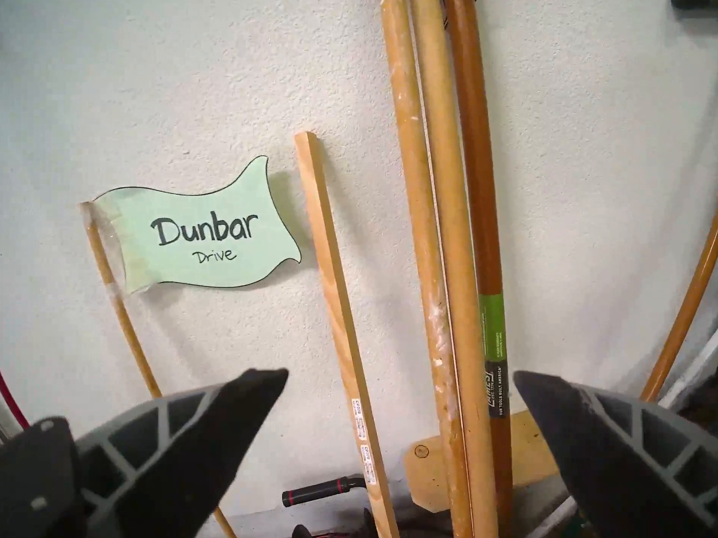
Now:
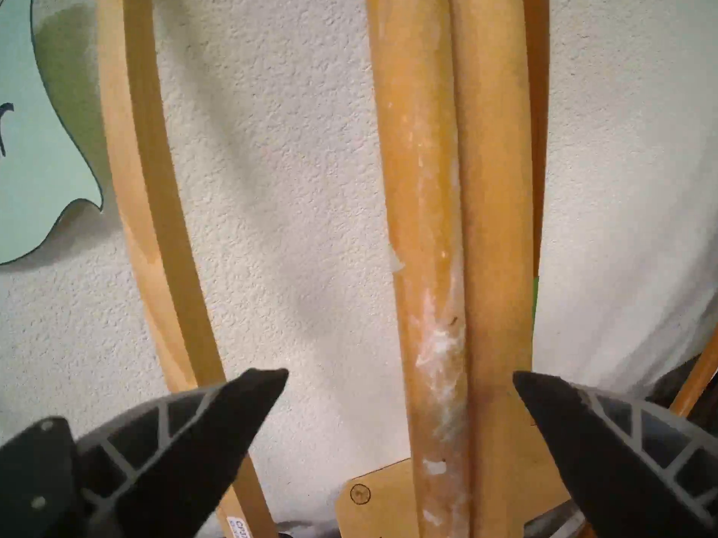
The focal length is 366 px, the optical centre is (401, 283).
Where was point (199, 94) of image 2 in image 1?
[341, 210]
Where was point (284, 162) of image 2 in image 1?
[379, 238]
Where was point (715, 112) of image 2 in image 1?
[672, 174]
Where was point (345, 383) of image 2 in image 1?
[412, 363]
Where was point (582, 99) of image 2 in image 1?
[548, 188]
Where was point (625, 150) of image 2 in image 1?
[589, 213]
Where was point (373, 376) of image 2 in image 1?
[429, 360]
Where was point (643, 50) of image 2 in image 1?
[592, 150]
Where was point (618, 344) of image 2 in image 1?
[625, 352]
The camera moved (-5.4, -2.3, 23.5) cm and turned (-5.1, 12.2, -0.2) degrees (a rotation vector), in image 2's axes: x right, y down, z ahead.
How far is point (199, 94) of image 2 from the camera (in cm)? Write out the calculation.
In image 1: (341, 210)
Lens distortion: too large to triangulate
Depth by eye ≈ 19.7 cm
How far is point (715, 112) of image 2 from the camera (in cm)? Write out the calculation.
In image 1: (672, 174)
Lens distortion: too large to triangulate
Depth by eye ≈ 35.9 cm
